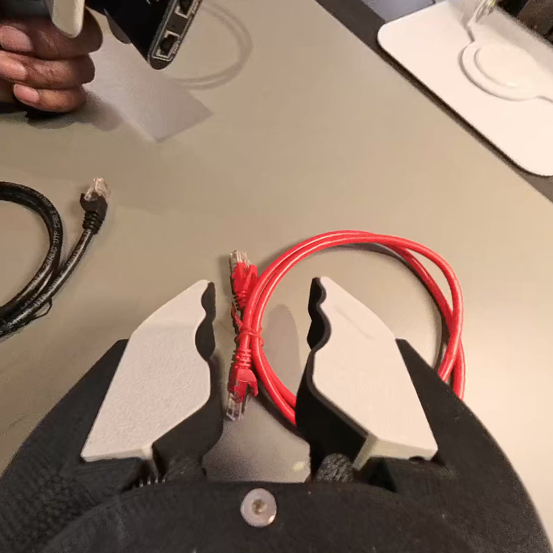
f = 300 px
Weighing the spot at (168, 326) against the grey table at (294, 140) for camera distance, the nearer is the spot at (168, 326).
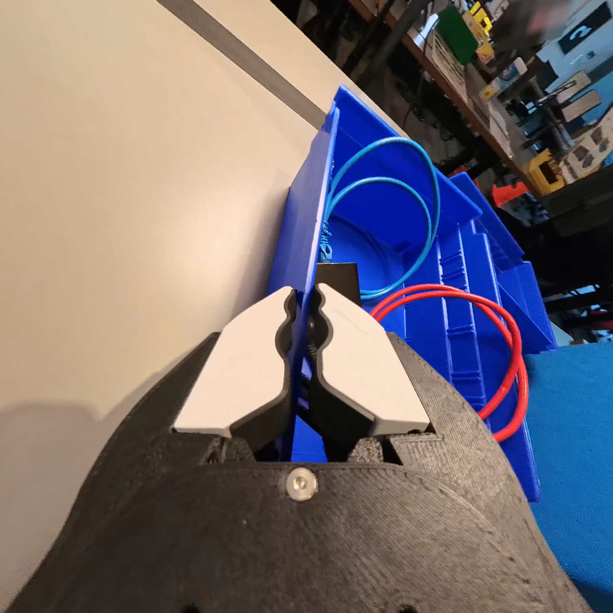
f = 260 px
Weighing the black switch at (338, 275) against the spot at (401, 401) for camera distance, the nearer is the spot at (401, 401).
